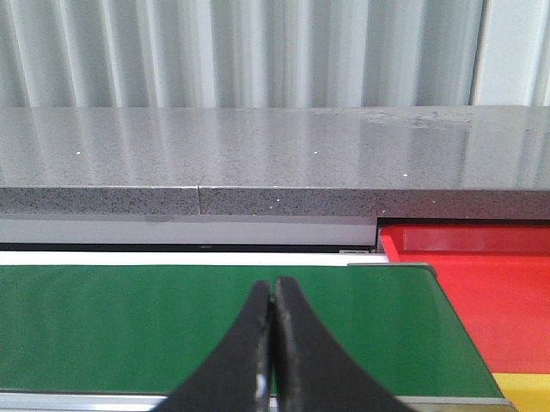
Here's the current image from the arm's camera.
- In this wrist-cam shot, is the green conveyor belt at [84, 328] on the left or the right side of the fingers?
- Left.
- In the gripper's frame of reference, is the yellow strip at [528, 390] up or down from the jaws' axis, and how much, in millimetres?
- Down by 164 millimetres.
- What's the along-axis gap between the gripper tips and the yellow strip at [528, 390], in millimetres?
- Roughly 137 millimetres.
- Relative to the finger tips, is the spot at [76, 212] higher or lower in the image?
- Higher.
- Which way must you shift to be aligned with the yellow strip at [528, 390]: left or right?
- Right.
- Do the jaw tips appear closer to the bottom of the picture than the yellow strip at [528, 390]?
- No.
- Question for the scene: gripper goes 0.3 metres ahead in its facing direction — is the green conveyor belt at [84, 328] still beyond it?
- No.
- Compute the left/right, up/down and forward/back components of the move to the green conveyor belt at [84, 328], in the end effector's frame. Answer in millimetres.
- Left by 143 millimetres / down by 131 millimetres / forward by 162 millimetres.
